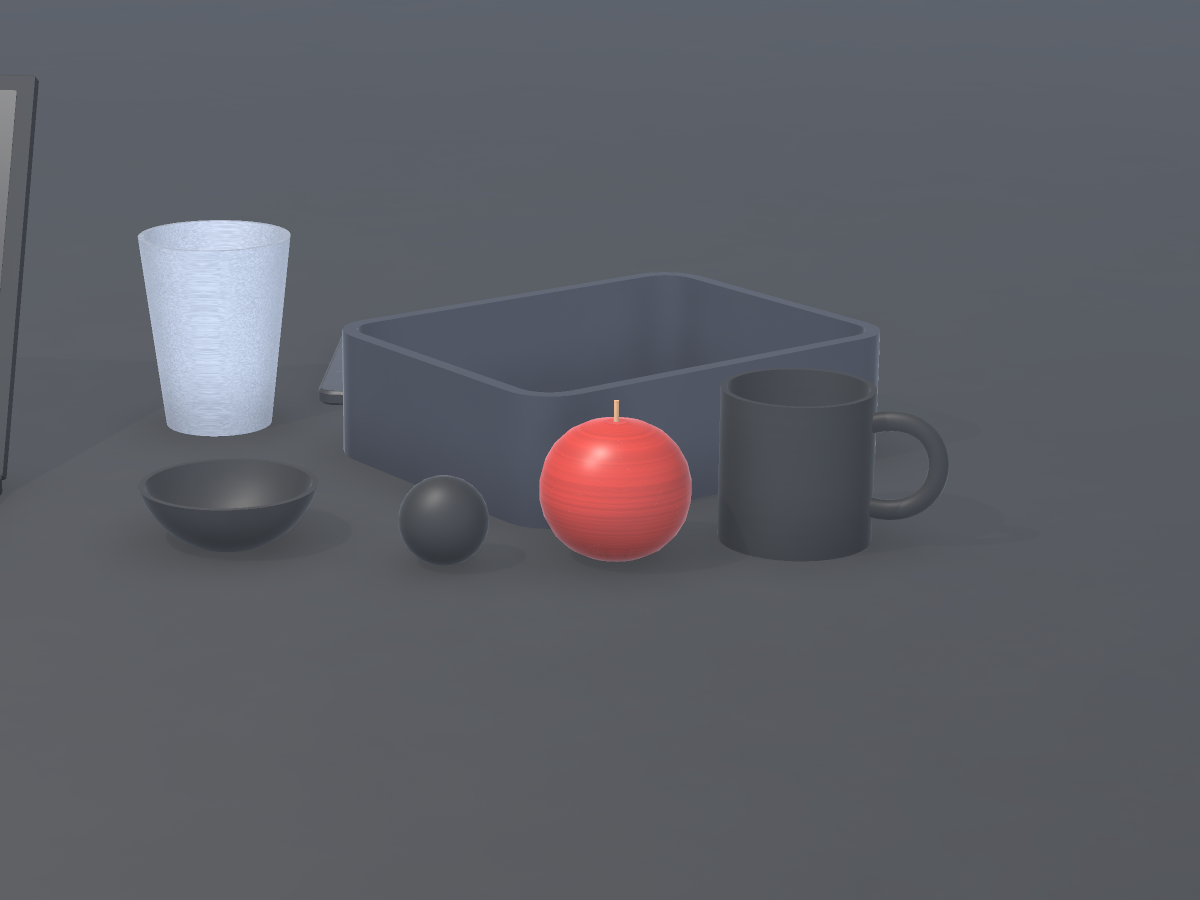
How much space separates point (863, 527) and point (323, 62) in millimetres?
1585

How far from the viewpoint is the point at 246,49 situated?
2.949 metres

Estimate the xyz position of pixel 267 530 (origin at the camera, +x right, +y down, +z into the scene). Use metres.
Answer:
(-0.157, 0.038, 1.373)

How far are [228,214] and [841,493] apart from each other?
88.9 centimetres

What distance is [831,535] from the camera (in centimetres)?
138.1

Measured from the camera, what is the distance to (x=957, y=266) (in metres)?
2.007

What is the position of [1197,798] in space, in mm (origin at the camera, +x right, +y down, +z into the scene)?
(229, 133, 1110)

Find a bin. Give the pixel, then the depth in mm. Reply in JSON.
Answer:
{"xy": [568, 350], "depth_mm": 1639}

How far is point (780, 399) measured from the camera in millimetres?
1434

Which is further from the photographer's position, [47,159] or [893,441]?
[47,159]

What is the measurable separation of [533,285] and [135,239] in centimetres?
31.5

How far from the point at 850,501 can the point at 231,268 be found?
1.228 feet

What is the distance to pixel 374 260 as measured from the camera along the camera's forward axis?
78.98 inches

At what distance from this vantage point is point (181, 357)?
61.60 inches

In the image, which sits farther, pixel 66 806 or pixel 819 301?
pixel 819 301

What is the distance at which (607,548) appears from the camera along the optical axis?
1355mm

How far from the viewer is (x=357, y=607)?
1312 millimetres

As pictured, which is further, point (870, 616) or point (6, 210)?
point (6, 210)
